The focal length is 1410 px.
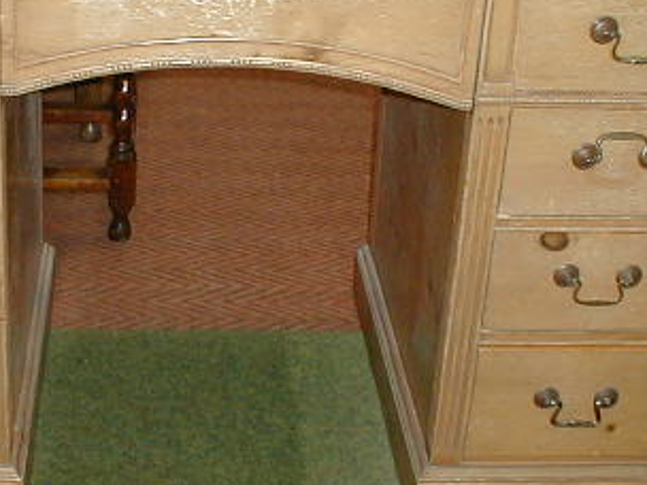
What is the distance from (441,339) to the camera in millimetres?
2186

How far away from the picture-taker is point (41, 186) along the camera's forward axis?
9.16 ft

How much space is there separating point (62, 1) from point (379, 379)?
3.51 feet

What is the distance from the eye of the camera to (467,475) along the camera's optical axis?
2264 millimetres

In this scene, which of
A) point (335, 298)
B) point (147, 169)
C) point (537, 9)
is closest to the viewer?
point (537, 9)

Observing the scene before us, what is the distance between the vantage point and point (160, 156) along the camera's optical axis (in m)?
3.66

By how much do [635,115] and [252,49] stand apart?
1.80 feet

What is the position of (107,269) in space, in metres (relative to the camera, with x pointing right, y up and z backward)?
(-0.47, -0.06, -3.05)

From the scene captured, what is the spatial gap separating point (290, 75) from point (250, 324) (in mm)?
1517

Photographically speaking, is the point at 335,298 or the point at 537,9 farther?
the point at 335,298

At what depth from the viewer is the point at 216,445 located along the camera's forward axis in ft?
8.10

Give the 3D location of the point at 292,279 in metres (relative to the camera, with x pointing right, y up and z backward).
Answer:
(-0.07, -0.08, -3.08)

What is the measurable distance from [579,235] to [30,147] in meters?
1.00

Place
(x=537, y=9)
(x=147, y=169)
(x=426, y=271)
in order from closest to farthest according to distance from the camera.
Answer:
(x=537, y=9) → (x=426, y=271) → (x=147, y=169)

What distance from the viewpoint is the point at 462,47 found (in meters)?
1.94

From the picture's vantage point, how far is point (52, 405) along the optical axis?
2541mm

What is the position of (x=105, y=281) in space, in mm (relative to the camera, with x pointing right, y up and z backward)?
(-468, -85, -2996)

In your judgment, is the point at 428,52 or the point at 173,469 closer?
the point at 428,52

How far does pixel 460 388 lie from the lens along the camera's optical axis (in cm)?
220

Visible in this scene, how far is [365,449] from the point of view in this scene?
2.50m

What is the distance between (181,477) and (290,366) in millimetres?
438

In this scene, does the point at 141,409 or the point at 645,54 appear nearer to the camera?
the point at 645,54

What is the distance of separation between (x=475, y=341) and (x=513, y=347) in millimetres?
61
